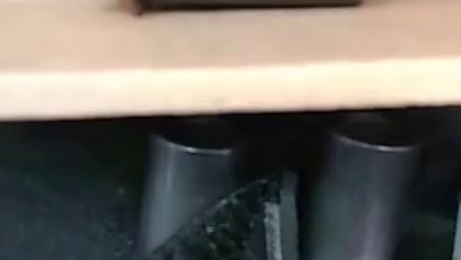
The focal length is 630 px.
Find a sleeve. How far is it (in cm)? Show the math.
Position in the image: (356, 187)
Opposite edges: (310, 201), (396, 224)
Size in pixels = √((396 − 310)² + (224 − 201)²) = 89 px
Actual size ≈ 1.7 cm
Distance = focal length × actual size / size in pixels = 630 × 1.7 / 89 = 12.0 cm
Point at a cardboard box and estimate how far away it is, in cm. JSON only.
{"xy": [302, 53], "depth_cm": 8.2}
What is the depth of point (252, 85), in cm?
7.8
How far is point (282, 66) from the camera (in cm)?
7.8
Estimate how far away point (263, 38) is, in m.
0.090
